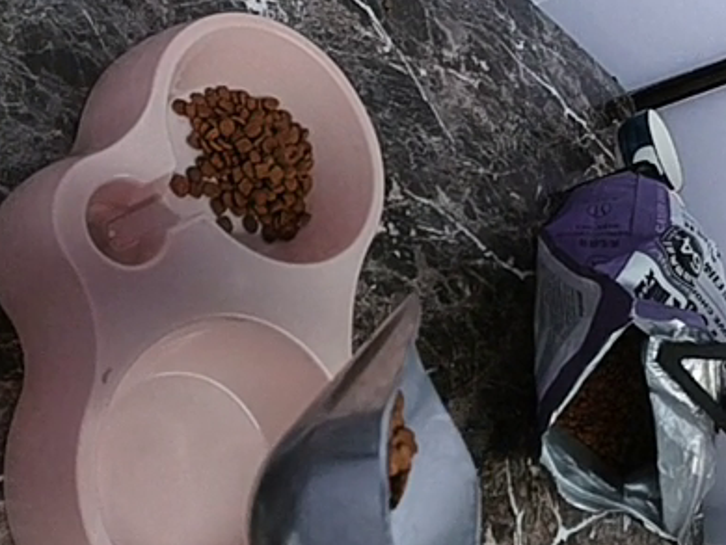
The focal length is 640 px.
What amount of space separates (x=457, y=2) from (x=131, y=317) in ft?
1.554

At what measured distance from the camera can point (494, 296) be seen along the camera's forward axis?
478mm

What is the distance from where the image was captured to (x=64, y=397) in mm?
203

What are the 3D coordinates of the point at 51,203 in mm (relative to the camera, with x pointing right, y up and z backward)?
(-109, 25, -205)

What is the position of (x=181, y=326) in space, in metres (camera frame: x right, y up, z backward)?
(-0.067, -0.019, -0.229)

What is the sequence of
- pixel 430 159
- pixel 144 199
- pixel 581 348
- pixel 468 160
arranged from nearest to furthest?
pixel 144 199, pixel 581 348, pixel 430 159, pixel 468 160

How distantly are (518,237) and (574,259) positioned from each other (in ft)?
0.277

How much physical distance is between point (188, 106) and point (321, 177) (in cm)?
8.3

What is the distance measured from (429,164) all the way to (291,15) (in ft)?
0.480

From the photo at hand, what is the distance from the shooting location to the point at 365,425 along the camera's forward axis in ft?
0.350

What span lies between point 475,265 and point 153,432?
284 mm

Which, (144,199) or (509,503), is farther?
(509,503)

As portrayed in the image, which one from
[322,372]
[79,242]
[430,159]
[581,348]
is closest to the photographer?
[79,242]

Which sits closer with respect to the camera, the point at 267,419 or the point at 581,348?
the point at 267,419

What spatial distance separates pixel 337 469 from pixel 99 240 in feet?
0.516

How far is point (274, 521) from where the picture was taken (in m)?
0.101

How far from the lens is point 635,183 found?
0.537 m

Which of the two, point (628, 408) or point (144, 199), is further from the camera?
point (628, 408)

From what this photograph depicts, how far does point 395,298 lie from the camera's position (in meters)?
0.397

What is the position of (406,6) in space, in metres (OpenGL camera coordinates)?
(0.034, 0.221, -0.499)

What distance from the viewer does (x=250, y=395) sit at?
28.8cm

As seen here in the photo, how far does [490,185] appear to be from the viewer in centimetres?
51.6

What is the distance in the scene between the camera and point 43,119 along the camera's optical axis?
258 mm
